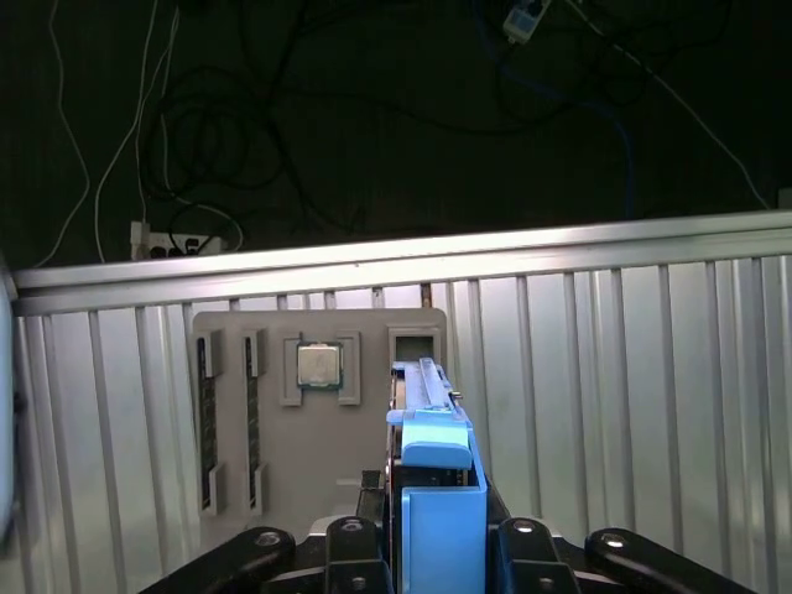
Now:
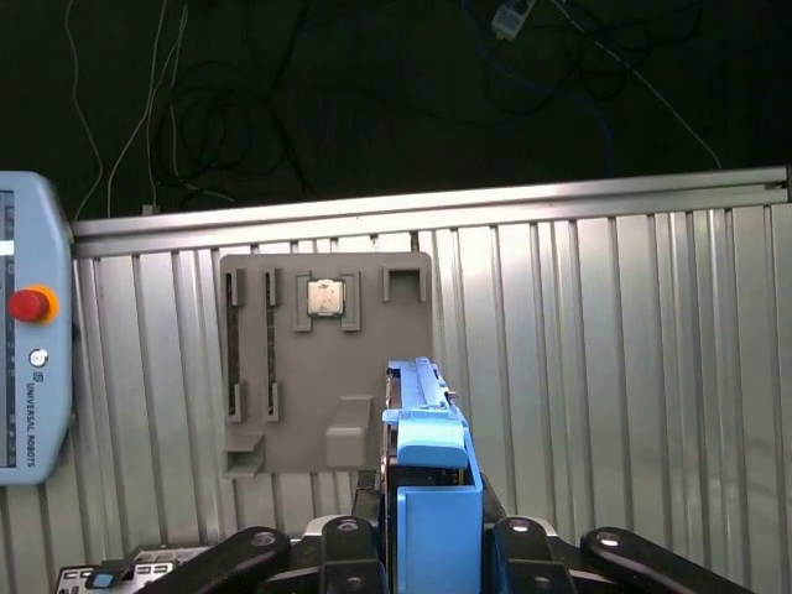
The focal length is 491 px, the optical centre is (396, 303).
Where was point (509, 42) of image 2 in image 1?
[521, 46]
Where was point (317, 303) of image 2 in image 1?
[309, 372]
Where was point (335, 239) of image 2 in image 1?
[331, 292]
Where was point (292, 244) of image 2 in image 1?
[280, 298]
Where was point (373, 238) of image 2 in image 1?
[376, 291]
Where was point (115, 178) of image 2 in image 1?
[103, 192]
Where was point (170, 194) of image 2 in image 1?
[161, 209]
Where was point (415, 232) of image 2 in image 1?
[426, 283]
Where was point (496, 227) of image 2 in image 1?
[524, 277]
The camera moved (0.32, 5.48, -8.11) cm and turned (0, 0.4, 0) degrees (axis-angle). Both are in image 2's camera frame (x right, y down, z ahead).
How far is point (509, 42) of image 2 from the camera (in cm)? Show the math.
Same point in image 1: (521, 46)
Lens distortion: small
Corrected for the turn = (521, 46) rotated by (0, -0.4, 0) degrees = (517, 46)
Disparity in x = 517 - 509 = 8 px, too small to triangulate
Estimated depth ≈ 131.5 cm
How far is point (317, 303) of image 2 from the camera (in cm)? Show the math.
Same point in image 1: (309, 372)
Lens distortion: small
Corrected for the turn = (309, 372) rotated by (0, -0.4, 0) degrees = (305, 372)
Disparity in y = 372 - 303 = 69 px
Pixels from centre = 372 - 303 = 69 px
Depth = (focal length × move down - pixels from centre × move ahead) / disparity = (491 × 5.48 - 69 × (-8.11)) / 69 = (2690.68 - (-559.59)) / 69 = 3250.27 / 69 = 47.1 cm
